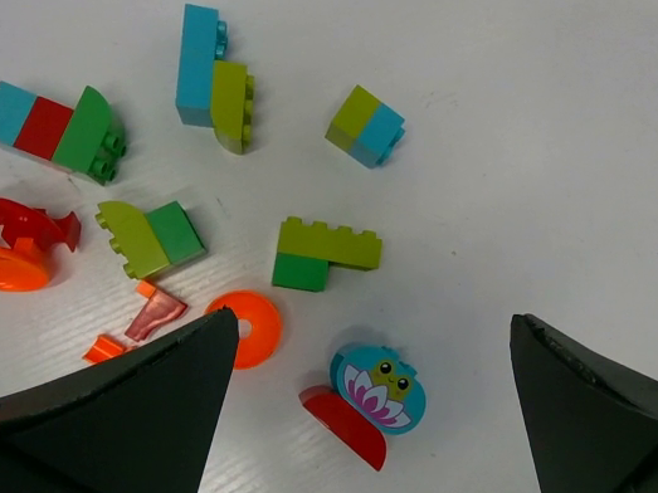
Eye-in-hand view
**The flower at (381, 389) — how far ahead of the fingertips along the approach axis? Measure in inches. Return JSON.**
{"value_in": 2.0}

